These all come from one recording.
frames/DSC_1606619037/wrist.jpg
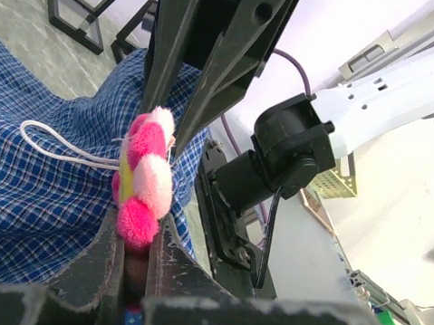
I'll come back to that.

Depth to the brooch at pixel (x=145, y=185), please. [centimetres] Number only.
10.8

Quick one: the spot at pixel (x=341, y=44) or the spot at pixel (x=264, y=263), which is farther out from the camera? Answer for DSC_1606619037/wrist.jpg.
spot at pixel (x=341, y=44)

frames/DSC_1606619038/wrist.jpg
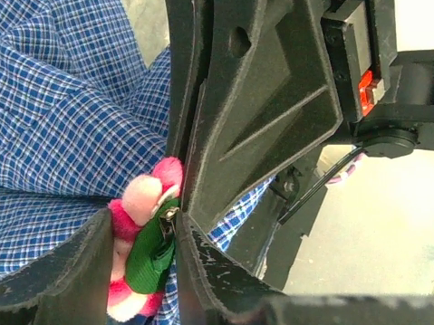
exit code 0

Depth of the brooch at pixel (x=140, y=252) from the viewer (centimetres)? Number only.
14.1

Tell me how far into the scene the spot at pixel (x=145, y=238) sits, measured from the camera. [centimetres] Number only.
14.1

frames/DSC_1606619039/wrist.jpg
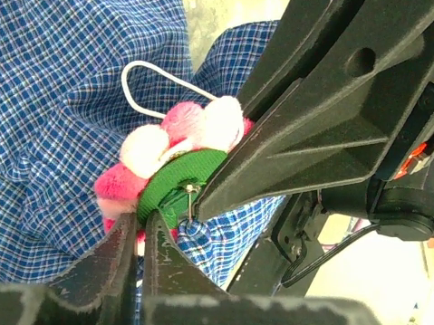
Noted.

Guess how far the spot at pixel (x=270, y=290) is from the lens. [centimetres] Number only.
42.6

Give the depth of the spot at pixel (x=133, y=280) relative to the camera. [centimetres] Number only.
8.7

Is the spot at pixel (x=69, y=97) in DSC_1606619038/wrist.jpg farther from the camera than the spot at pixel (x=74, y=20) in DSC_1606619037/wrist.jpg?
Nope

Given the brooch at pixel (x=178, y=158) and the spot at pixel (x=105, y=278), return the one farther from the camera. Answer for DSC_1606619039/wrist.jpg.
brooch at pixel (x=178, y=158)

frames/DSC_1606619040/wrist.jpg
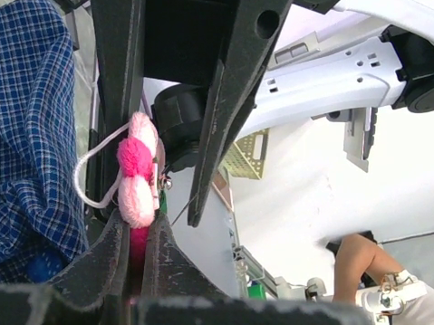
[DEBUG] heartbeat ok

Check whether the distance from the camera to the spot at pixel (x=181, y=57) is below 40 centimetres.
Yep

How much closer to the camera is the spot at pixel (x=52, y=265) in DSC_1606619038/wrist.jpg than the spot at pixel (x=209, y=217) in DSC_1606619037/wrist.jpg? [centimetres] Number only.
36.6

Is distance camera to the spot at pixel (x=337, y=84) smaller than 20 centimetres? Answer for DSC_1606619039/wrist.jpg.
Yep

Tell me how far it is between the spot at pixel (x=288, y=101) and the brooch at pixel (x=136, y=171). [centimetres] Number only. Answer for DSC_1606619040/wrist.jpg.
33.0

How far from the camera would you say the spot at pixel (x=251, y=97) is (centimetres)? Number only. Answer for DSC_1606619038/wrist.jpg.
14.9

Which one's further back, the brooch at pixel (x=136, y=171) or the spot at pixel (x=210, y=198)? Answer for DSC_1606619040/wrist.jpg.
spot at pixel (x=210, y=198)

